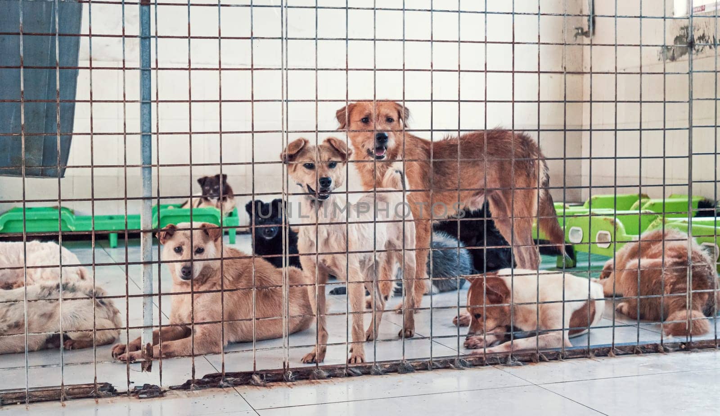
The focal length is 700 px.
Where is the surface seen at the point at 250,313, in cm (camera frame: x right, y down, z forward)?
(-74, 71, 475)

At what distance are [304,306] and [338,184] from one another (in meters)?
1.09

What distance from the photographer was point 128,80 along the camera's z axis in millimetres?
9922

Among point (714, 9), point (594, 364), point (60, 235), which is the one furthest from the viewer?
point (714, 9)

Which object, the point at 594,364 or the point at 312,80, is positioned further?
the point at 312,80

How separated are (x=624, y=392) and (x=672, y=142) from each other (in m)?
6.93

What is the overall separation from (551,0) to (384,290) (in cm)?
740

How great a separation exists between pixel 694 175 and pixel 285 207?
6968 millimetres

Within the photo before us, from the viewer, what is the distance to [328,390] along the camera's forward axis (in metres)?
3.67

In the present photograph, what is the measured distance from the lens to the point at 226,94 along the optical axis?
398 inches

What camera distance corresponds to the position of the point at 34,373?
4.03 meters

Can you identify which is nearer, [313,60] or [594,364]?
[594,364]

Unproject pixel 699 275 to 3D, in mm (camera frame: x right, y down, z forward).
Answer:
(2485, 490, 5148)

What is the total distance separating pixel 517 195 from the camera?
5.99m

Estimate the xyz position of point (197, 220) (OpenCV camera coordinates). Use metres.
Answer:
(-2.02, 0.16, 8.73)

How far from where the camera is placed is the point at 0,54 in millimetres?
3721

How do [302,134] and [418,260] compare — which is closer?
[418,260]

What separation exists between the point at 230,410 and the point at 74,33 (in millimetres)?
2202

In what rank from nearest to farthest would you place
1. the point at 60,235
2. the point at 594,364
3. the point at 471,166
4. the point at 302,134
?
the point at 60,235 → the point at 594,364 → the point at 471,166 → the point at 302,134

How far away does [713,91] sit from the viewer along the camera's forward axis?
877 centimetres

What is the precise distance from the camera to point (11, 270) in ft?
17.3

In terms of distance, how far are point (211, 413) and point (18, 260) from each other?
293 cm
